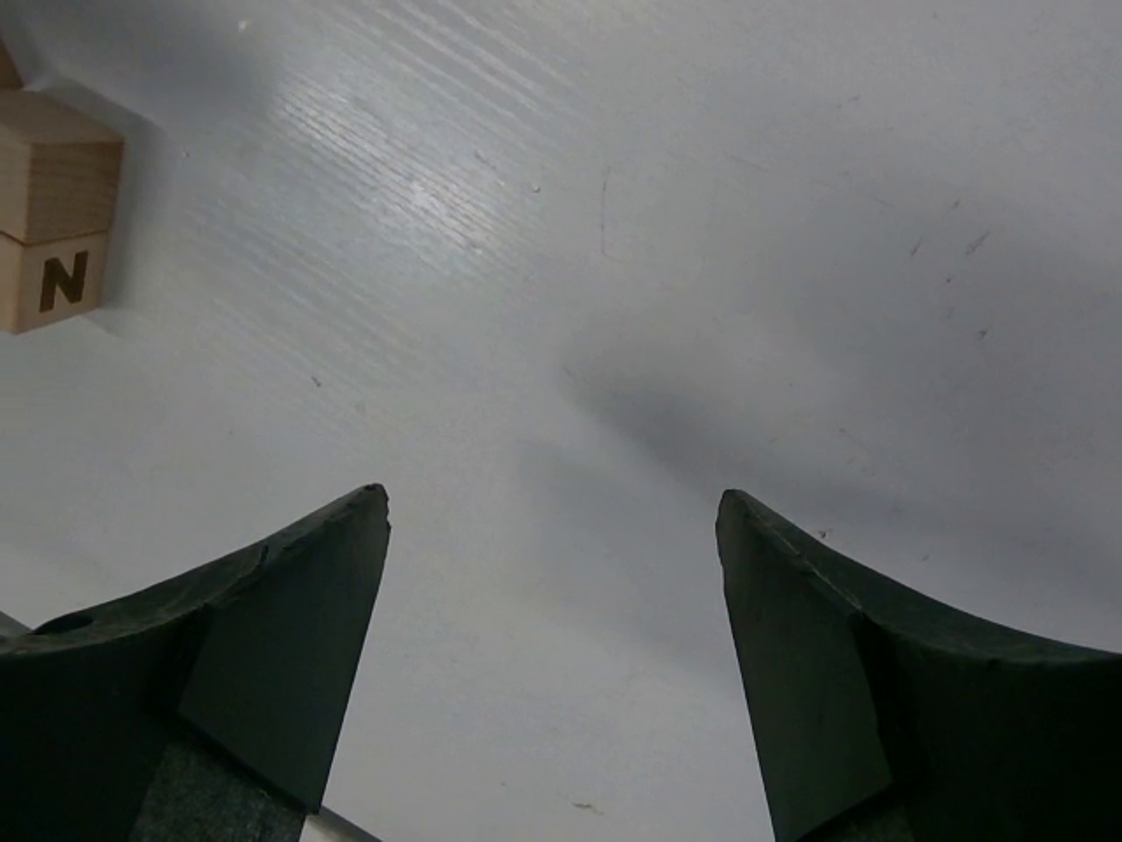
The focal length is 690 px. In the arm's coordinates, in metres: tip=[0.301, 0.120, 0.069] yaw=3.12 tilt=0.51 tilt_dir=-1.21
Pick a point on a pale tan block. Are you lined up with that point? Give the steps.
Pale tan block: pixel (48, 279)
Going straight down, the gripper lands at: (601, 402)
Error right in the picture ≈ -0.161 m
Error up in the picture ≈ 0.035 m
Picture right, in the arm's axes = (cos(yaw), sin(yaw)) = (cos(3.12), sin(3.12)) = (-1.000, 0.022)
Picture up, in the arm's axes = (-sin(yaw), cos(yaw)) = (-0.022, -1.000)
Move = error right · picture right + error up · picture up = -0.161 · (-1.000, 0.022) + 0.035 · (-0.022, -1.000) = (0.160, -0.039) m
Goal = tip + move = (0.301, 0.120) + (0.160, -0.039) = (0.461, 0.081) m
Distance to move = √(0.160² + (-0.039)²) = 0.165 m
Lined up (within 0.02 m)? 0.165 ≥ 0.02, so no
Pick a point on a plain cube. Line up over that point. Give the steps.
Plain cube: pixel (60, 158)
Going straight down, the gripper lands at: (601, 402)
Error right in the picture ≈ -0.143 m
Error up in the picture ≈ 0.068 m
Picture right, in the arm's axes = (cos(yaw), sin(yaw)) = (cos(3.12), sin(3.12)) = (-1.000, 0.022)
Picture up, in the arm's axes = (-sin(yaw), cos(yaw)) = (-0.022, -1.000)
Move = error right · picture right + error up · picture up = -0.143 · (-1.000, 0.022) + 0.068 · (-0.022, -1.000) = (0.142, -0.071) m
Goal = tip + move = (0.301, 0.120) + (0.142, -0.071) = (0.443, 0.049) m
Distance to move = √(0.142² + (-0.071)²) = 0.159 m
Lined up already (within 0.02 m)? 0.159 ≥ 0.02, so no
